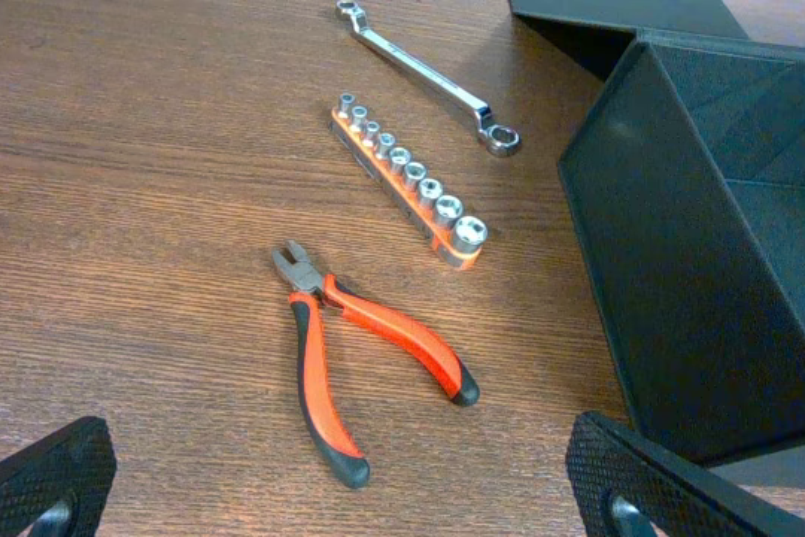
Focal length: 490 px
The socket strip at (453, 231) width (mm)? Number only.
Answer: 23
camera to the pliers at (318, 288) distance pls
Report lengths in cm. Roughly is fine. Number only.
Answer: 22
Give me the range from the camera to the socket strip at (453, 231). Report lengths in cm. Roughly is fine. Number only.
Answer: 23
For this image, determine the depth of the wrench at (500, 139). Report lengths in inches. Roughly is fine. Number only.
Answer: 11
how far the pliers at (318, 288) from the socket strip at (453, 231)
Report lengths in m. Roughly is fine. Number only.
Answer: 0.07
